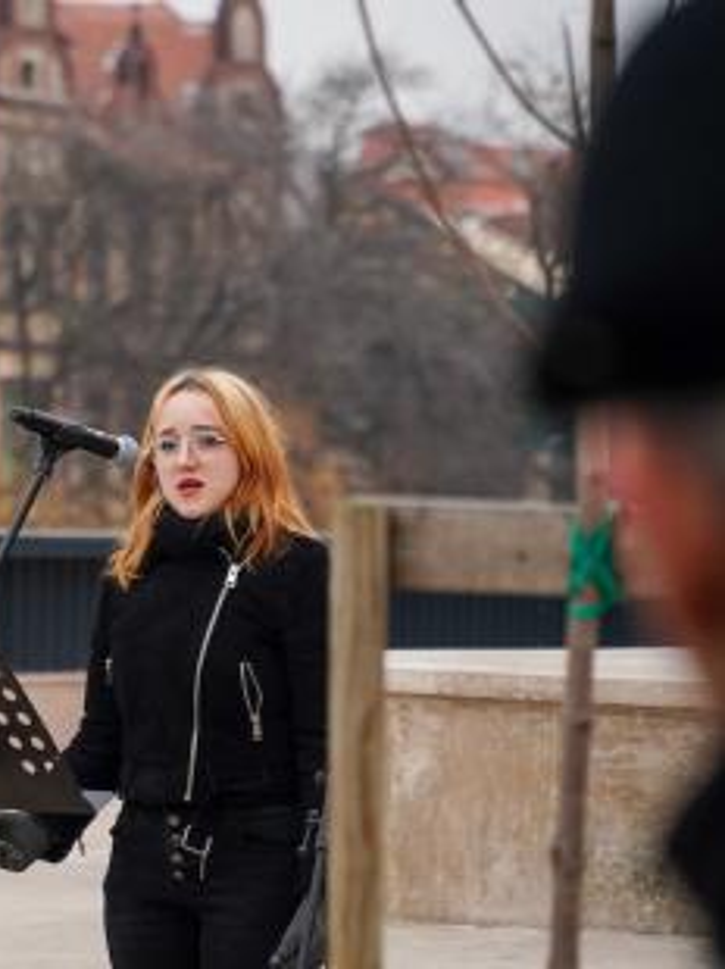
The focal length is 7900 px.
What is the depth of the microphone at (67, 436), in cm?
1566.2
